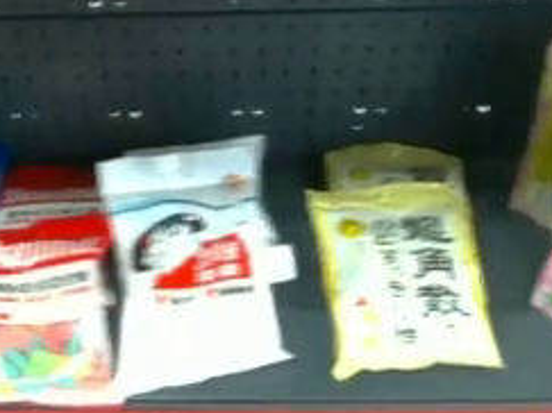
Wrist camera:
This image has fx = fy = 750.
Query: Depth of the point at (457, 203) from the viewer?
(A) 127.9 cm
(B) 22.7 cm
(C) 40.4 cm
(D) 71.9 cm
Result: D
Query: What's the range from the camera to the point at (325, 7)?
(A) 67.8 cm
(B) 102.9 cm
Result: A
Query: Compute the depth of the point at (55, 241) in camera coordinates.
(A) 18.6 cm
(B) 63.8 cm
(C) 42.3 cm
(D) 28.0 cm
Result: B
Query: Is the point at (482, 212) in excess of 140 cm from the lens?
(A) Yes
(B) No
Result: B
